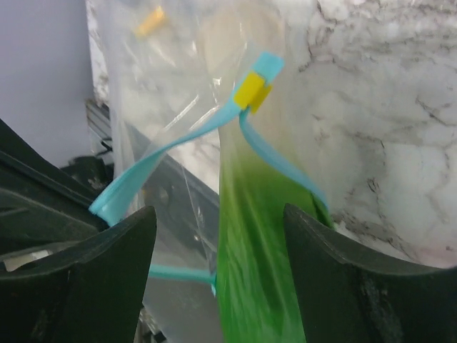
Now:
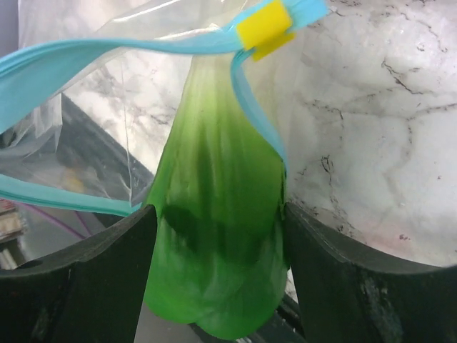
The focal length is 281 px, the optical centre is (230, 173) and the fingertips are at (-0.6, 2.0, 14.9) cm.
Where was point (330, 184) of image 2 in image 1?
[377, 202]
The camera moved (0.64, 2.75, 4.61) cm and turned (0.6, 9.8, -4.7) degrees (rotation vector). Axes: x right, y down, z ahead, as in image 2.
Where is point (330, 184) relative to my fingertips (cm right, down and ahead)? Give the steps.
In image 1: (377, 202)
Lens distortion: small
Corrected for the turn = (377, 202) rotated by (-0.6, -9.8, 4.7) degrees = (318, 212)
Disparity in y = 212 - 184 = 28 px
Pixels from centre = 212 - 173 = 39 px
Depth = (focal length * move down - pixels from centre * move ahead) / disparity = (281 * 2.75 - 39 * 4.61) / 28 = (772.75 - 179.79) / 28 = 592.96 / 28 = 21.2 cm
Right of the camera = (x - centre x) * depth / focal length = (330 - 230) * 21.2 / 281 = 7.5 cm
Down from the camera = (y - centre y) * depth / focal length = (184 - 173) * 21.2 / 281 = 0.8 cm
Offset = (right, down, depth) - fingertips = (7.5, 0.8, 21.2) - (-0.6, 2.0, 14.9) = (8.1, -1.2, 6.3) cm
Between the fingers? no
